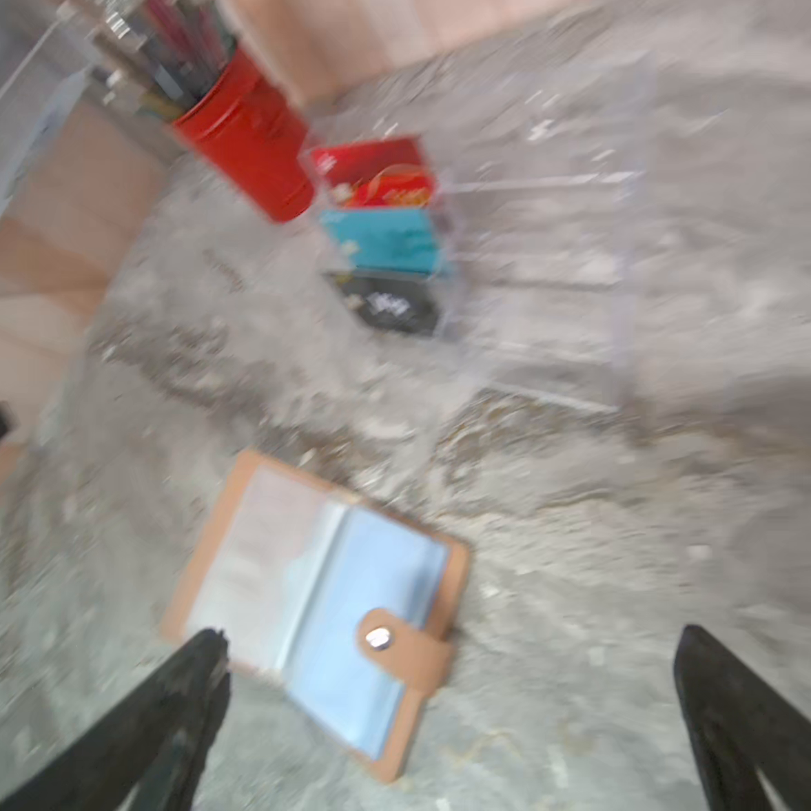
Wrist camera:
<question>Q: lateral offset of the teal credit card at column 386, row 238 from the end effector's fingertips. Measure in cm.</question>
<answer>Left 4.4 cm</answer>
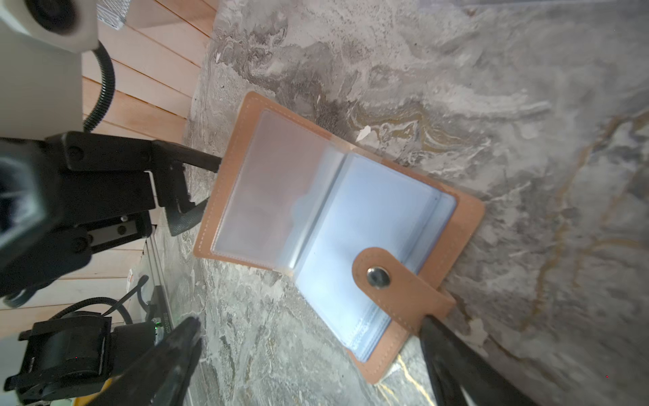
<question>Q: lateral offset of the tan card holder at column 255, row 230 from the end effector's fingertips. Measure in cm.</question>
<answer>Left 3.6 cm</answer>
